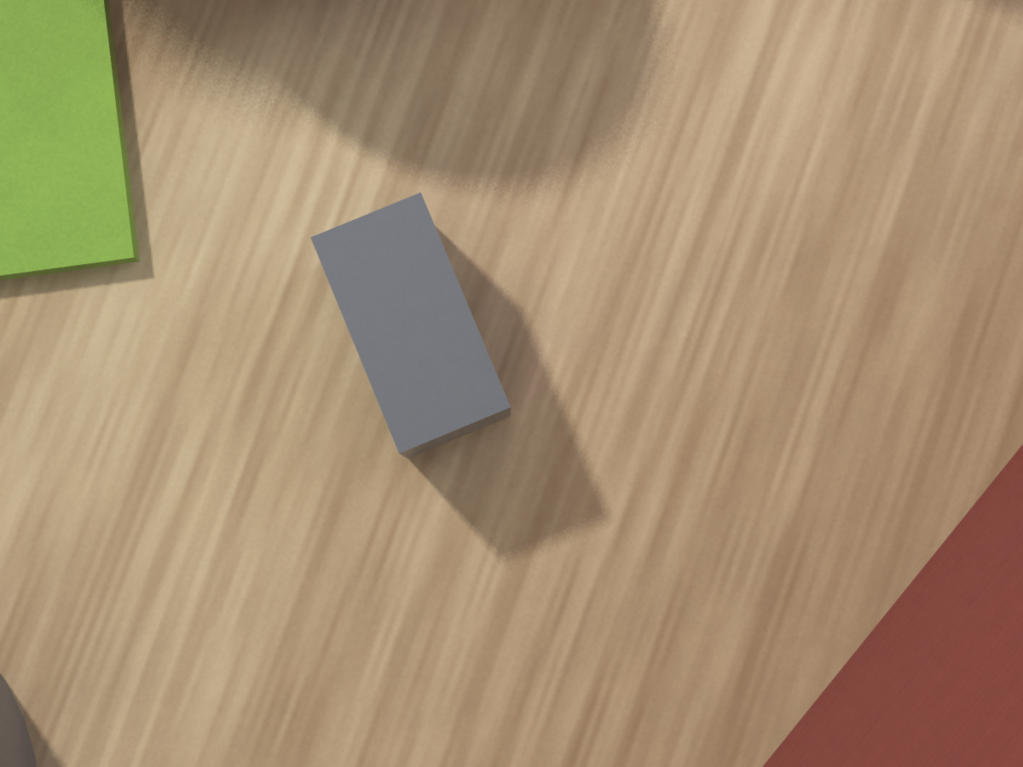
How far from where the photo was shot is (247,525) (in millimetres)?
283

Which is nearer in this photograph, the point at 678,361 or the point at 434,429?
the point at 434,429

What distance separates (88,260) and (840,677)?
160 millimetres

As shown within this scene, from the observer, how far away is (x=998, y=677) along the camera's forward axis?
207 mm

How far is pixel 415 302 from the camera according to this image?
26.3 centimetres

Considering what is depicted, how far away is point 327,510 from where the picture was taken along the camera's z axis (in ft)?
0.930

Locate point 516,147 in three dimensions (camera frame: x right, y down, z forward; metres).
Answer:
(0.001, -0.045, 0.290)

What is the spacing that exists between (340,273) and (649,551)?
78 millimetres

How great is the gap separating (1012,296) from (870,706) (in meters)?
0.088

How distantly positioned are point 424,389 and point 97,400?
2.65 inches

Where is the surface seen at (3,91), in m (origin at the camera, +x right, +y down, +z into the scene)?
(-0.096, -0.055, 0.286)

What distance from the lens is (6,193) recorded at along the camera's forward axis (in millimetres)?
284

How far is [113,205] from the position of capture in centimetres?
28.4

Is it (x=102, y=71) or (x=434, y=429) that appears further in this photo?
(x=102, y=71)

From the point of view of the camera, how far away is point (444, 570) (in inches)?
11.13

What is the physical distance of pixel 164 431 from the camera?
0.285 m

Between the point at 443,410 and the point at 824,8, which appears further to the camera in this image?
the point at 824,8

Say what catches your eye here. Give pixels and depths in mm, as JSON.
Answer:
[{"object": "block", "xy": [412, 326], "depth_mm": 263}]
